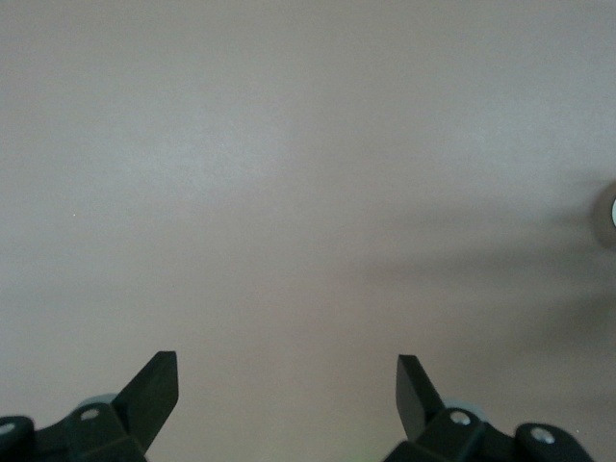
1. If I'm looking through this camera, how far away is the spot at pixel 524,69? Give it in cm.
58.4 centimetres
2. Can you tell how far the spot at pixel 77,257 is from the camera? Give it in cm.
64.5 centimetres
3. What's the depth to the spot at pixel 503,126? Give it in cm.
59.6 centimetres
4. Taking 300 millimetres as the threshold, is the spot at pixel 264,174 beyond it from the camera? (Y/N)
Y
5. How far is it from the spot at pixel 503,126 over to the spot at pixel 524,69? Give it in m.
0.091 metres
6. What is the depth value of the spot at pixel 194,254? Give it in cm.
63.8 centimetres
